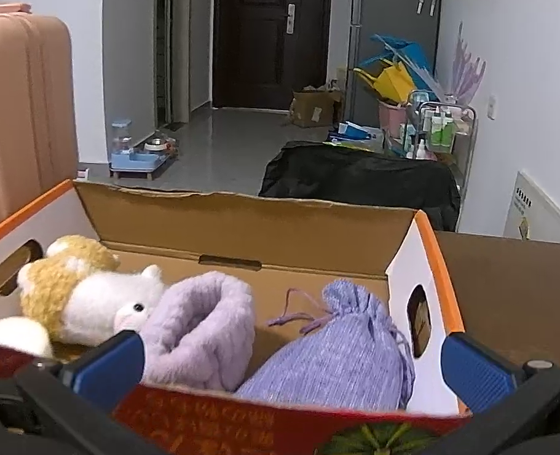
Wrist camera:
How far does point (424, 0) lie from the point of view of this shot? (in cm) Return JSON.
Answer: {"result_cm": 248.1}
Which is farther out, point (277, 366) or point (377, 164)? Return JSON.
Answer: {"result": "point (377, 164)"}
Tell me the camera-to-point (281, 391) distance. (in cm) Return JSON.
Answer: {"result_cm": 23.4}
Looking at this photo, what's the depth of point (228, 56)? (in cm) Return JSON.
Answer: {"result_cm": 446.9}
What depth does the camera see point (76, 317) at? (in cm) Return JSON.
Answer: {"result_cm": 27.3}
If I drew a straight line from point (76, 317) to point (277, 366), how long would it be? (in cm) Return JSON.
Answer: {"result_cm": 13.4}
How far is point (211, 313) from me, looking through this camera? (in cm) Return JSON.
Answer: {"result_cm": 26.0}
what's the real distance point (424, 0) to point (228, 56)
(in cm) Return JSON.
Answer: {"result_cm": 246.9}
